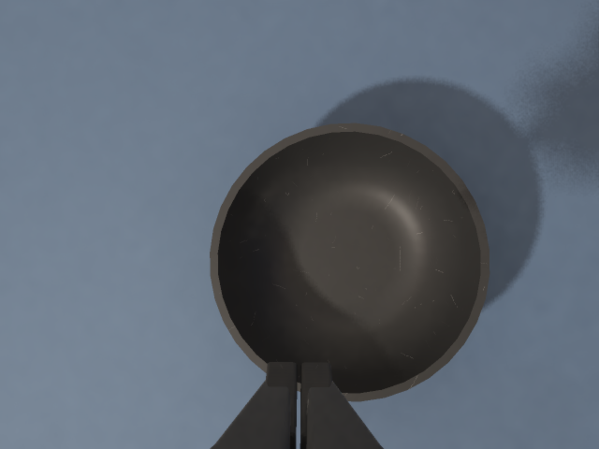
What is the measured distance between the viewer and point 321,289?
0.222 metres

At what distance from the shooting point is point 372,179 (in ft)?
0.704

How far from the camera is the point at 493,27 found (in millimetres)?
216

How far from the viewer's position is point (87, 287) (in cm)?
23.8

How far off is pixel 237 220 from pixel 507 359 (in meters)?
0.121

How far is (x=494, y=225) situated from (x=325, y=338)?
0.081m

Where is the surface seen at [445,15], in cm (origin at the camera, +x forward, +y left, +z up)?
(21.9, -5.8, 8.4)

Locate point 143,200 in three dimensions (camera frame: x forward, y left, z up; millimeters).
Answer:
(234, 67, 10)

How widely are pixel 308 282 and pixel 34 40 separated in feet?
0.521

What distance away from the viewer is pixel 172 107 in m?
0.232

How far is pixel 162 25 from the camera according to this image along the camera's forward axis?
0.232 meters

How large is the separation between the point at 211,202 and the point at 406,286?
0.088 m

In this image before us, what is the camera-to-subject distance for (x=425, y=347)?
0.201 metres

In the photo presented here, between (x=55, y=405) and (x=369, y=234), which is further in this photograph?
(x=55, y=405)

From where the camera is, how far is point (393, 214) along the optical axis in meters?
0.218

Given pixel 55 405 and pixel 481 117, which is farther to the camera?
pixel 55 405
